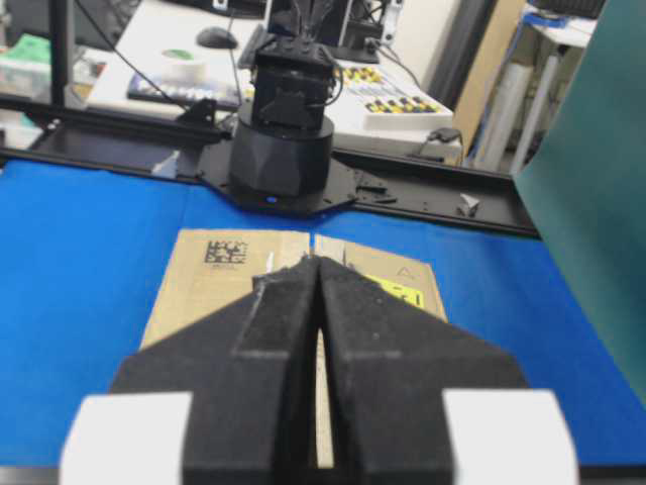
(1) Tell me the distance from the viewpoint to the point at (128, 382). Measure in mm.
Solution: 89 mm
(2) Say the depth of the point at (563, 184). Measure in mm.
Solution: 853 mm
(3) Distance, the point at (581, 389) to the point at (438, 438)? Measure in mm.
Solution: 600 mm
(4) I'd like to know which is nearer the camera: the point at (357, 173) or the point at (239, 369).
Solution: the point at (239, 369)
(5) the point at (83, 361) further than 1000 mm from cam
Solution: no
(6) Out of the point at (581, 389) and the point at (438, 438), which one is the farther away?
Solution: the point at (581, 389)
